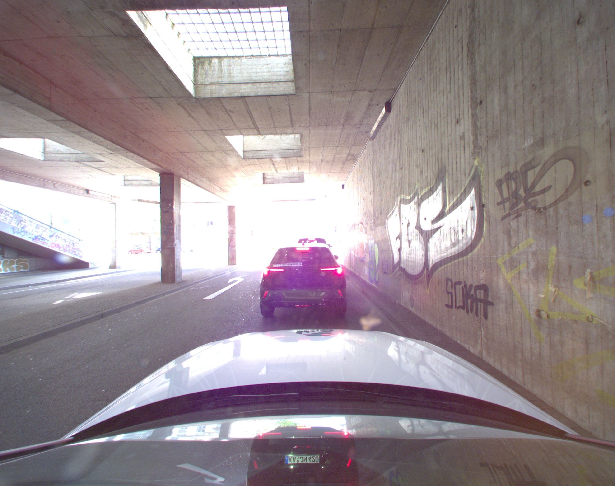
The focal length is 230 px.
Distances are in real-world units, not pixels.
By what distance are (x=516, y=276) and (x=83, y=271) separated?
791 inches

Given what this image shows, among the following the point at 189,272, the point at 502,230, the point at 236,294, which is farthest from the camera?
the point at 189,272

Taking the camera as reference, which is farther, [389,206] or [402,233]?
[389,206]

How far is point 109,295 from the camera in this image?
21.4 ft

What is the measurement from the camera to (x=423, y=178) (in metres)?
4.13

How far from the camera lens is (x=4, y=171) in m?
9.99

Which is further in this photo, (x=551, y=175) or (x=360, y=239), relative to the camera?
(x=360, y=239)

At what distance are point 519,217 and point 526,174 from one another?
401mm

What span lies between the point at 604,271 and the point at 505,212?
0.96m

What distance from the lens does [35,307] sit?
19.1ft

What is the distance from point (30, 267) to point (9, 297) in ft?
32.4

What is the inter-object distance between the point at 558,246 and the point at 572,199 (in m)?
0.38

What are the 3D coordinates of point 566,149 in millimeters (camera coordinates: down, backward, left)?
(-723, -1832, -2024)

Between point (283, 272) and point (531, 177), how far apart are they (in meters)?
3.67

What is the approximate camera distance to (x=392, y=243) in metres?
5.75

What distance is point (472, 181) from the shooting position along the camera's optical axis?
2.86m

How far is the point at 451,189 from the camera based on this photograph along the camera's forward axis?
130 inches

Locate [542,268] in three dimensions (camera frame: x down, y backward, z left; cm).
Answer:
(23, -204, -205)

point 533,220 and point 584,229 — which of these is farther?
point 533,220

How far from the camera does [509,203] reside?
7.79 ft

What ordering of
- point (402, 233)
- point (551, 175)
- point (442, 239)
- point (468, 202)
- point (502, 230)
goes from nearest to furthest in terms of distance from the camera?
point (551, 175) → point (502, 230) → point (468, 202) → point (442, 239) → point (402, 233)

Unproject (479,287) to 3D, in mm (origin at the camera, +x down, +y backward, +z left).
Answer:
(543, -2771, -2014)

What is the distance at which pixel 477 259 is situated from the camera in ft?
9.27
